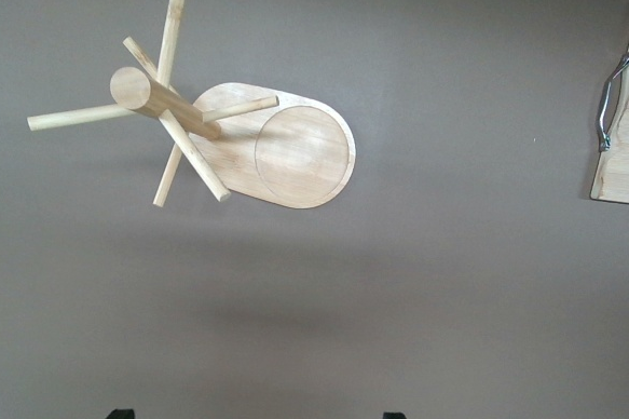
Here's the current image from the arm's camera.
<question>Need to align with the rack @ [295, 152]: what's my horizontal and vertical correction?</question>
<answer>2.0 cm right; 16.3 cm up</answer>
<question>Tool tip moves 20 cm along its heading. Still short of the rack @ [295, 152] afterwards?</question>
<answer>Yep</answer>
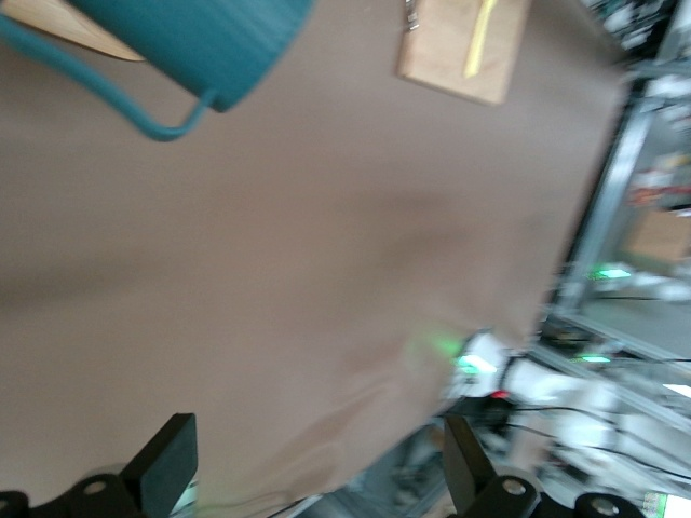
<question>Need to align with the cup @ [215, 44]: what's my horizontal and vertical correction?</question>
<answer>4.6 cm left; 15.3 cm up</answer>
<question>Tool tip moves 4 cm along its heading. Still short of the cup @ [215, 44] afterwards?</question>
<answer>Nope</answer>
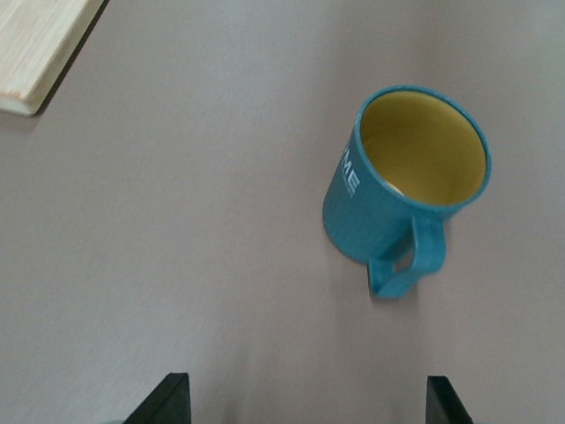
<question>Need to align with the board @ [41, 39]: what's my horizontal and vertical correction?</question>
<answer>18.8 cm left; 18.1 cm up</answer>
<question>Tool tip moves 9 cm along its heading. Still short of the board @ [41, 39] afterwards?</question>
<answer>Yep</answer>
